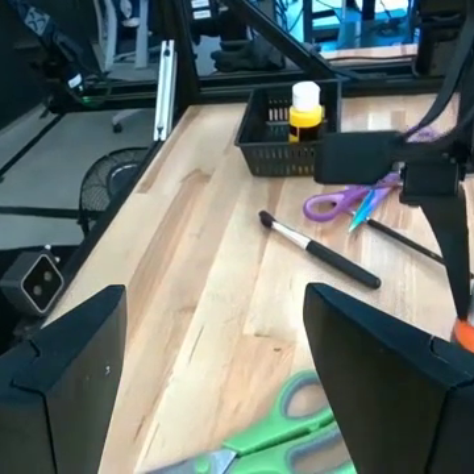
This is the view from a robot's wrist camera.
Q1. Is the horizontal gap from the purple scissors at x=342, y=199 to the right edge bigger than half the image width? Answer in JSON.
A1. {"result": "no"}

Q2. To get the purple scissors centred in the shot as soon as possible, should the camera turn right or left? Answer in JSON.
A2. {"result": "right"}

